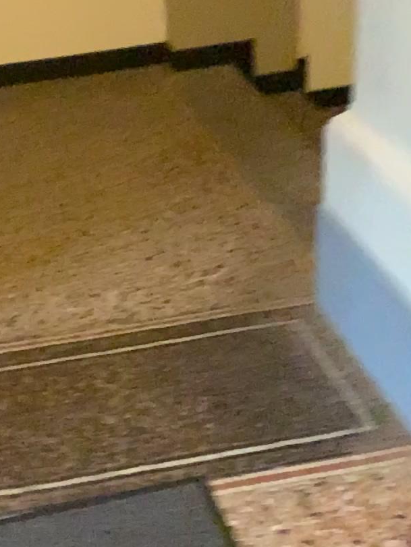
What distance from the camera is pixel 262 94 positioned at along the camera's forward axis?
431cm

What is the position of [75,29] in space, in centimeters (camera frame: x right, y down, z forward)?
(-55, -104, 458)

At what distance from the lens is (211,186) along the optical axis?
3547 mm

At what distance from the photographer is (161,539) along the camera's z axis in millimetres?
2076

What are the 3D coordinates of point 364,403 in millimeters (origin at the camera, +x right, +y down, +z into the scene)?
(352, 291, 2435)

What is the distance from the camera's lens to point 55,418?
8.02 feet

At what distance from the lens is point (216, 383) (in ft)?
8.33

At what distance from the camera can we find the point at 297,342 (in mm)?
2679

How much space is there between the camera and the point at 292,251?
312 centimetres

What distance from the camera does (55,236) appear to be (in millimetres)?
3279

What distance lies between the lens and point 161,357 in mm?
2651
